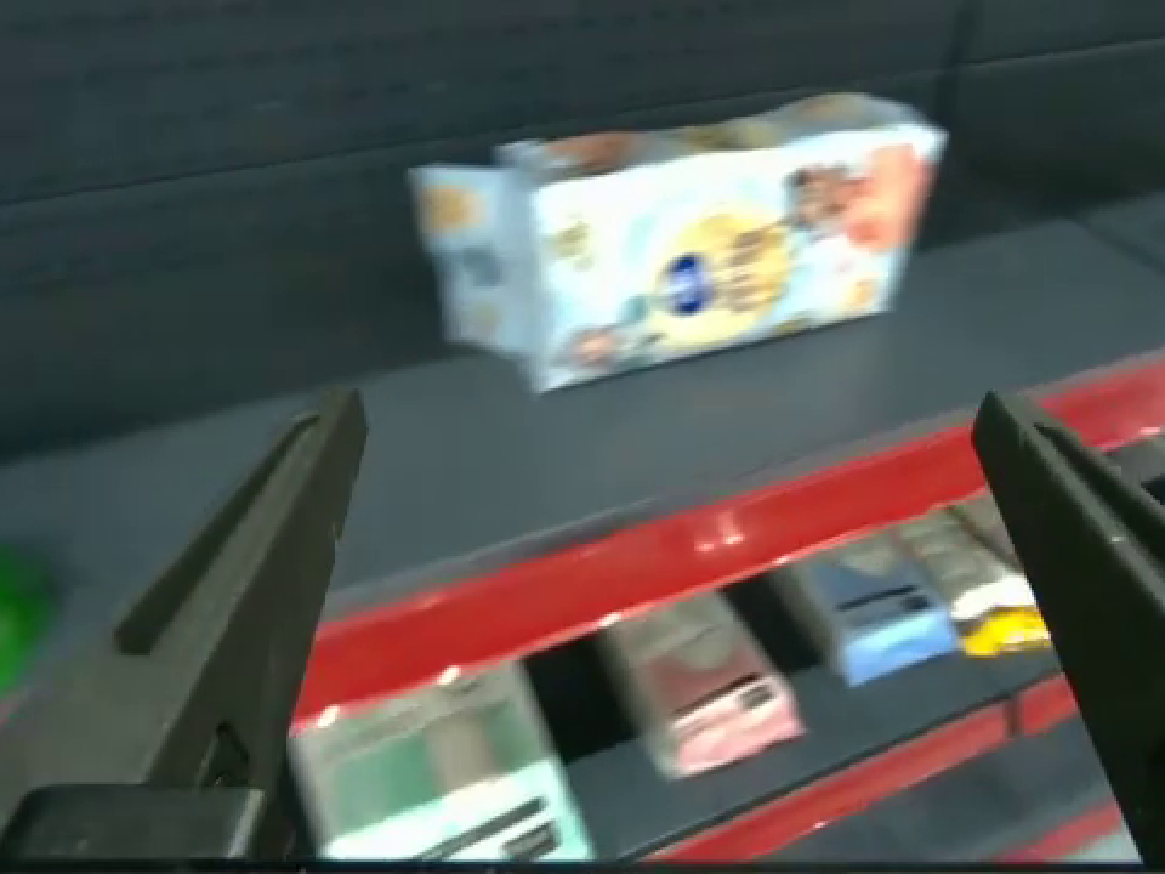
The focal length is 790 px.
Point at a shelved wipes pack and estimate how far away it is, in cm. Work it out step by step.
Position in the image: (680, 231)
Endpoints: (670, 130), (722, 347)
Apparent span = √((722 − 670)² + (347 − 130)²) = 223 px
Physical span ≈ 11.1 cm
Depth = focal length × physical span / apparent span = 790 × 11.1 / 223 = 39.3 cm
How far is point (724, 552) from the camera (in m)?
0.371
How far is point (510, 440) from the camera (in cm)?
38.6
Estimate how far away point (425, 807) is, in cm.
59.9
